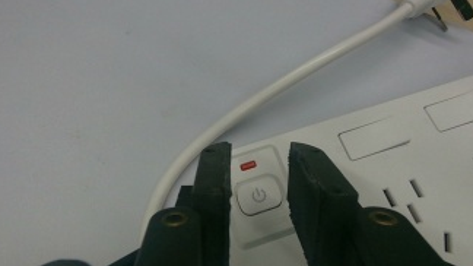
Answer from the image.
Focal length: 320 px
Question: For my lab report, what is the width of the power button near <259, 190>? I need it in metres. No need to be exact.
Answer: Roughly 0.02 m.

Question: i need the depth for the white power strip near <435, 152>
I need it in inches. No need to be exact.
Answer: Its depth is about 5 in.

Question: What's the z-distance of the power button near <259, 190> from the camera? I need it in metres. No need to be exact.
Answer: Roughly 0.13 m from the viewpoint.

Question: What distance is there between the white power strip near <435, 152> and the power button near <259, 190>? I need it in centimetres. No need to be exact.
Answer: Around 8 cm.

